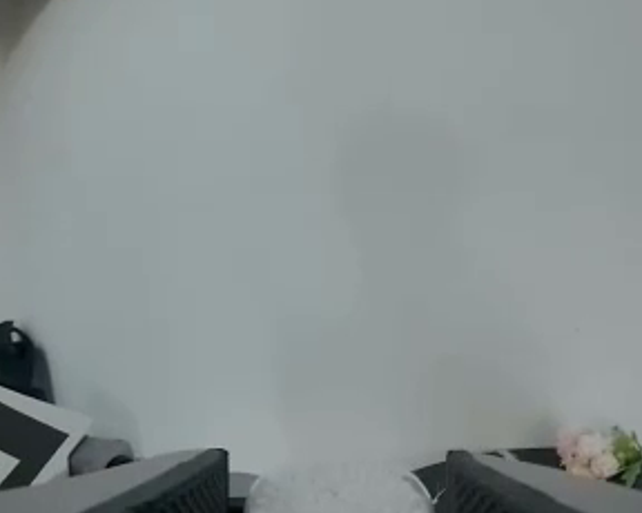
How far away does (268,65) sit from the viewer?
0.734 meters

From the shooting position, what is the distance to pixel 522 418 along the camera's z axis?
1.804 ft

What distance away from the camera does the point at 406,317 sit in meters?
0.636

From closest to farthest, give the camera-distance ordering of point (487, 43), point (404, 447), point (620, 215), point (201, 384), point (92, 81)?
point (620, 215) < point (487, 43) < point (404, 447) < point (201, 384) < point (92, 81)

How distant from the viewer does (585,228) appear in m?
0.505

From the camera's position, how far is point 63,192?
1074mm

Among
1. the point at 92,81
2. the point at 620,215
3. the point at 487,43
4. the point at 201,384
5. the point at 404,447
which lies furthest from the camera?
the point at 92,81

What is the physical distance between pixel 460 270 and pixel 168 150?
0.788 meters

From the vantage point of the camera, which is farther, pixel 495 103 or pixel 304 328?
pixel 304 328

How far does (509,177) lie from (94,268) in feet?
3.892

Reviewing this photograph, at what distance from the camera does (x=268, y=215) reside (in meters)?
0.745

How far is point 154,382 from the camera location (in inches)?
36.00

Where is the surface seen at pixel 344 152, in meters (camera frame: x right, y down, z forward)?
(0.047, -0.210, 0.672)

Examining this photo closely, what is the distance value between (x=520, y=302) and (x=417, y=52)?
0.512m

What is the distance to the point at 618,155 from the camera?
18.61 inches

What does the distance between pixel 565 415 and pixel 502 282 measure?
0.293 meters

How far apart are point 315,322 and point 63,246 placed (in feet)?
3.362

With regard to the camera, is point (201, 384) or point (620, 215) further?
point (201, 384)

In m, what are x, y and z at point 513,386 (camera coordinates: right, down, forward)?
(0.366, 0.242, 0.558)

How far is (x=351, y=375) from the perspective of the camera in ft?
2.245

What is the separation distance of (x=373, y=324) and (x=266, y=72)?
0.616 meters

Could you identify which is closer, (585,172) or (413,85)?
(585,172)

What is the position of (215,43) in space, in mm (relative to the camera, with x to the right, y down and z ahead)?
(-275, -562, 796)
